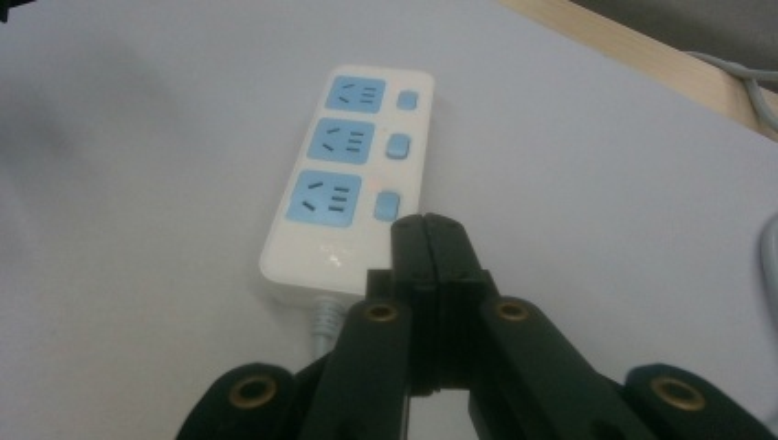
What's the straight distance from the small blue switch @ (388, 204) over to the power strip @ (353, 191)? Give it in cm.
approximately 2.0 cm
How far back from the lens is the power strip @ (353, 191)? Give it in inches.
approximately 8.3 in
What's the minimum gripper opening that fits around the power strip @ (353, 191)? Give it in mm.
approximately 71 mm
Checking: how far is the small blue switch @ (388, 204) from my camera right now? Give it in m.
approximately 0.207 m
